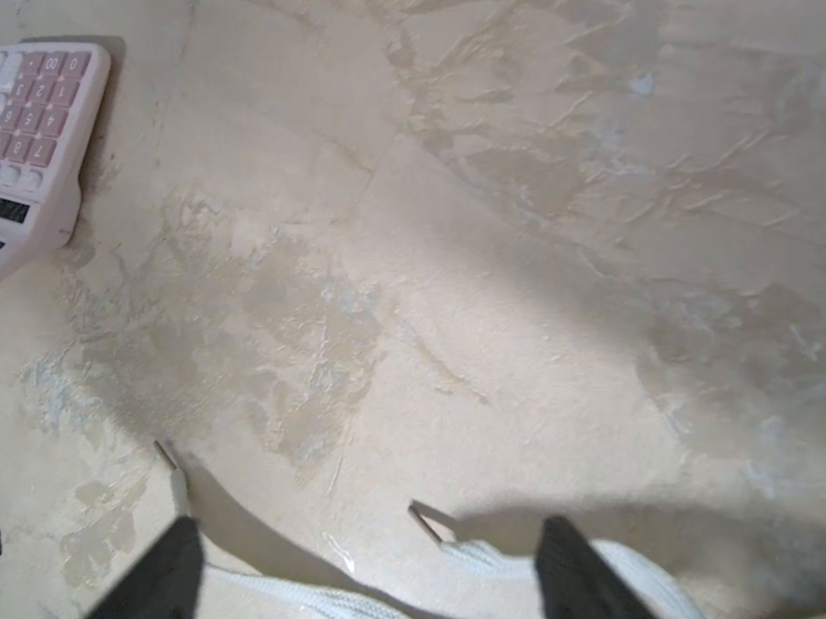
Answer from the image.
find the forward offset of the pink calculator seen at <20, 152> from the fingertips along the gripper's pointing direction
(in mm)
Estimated 214 mm.
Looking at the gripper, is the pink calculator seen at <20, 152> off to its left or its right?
Left for the pink calculator seen at <20, 152>.
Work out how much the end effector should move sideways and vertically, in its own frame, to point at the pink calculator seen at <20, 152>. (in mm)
Move 195 mm left and 24 mm up.
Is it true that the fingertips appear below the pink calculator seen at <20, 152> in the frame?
Yes.
